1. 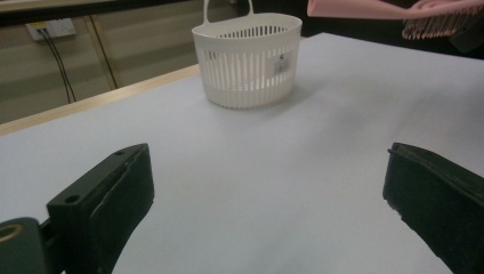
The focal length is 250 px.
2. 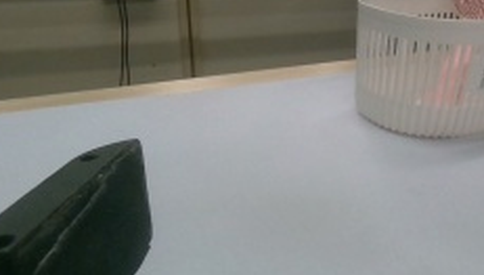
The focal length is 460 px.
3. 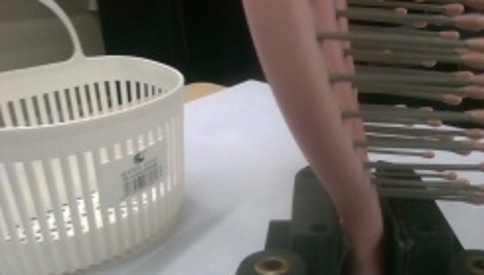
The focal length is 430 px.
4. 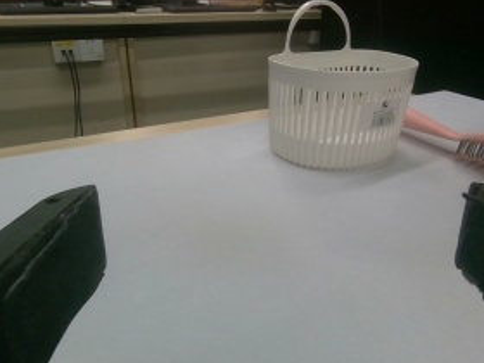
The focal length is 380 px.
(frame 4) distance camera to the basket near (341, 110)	34.4 cm
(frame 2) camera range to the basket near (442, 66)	32.5 cm
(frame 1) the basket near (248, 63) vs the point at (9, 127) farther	the point at (9, 127)
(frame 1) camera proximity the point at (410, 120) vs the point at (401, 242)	the point at (401, 242)
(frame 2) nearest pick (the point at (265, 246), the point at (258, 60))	the point at (265, 246)
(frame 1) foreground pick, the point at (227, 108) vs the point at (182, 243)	the point at (182, 243)
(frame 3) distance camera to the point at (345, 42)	7.1 cm
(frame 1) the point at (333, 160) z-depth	26.1 cm
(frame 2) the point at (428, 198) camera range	28.5 cm
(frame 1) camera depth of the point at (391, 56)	49.4 cm
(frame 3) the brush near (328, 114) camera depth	7.0 cm
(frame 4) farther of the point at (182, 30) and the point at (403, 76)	the point at (182, 30)
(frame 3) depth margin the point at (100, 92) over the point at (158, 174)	7.1 cm
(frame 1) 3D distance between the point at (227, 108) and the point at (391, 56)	36.7 cm
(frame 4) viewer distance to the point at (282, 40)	167.9 cm
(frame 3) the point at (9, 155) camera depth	23.1 cm
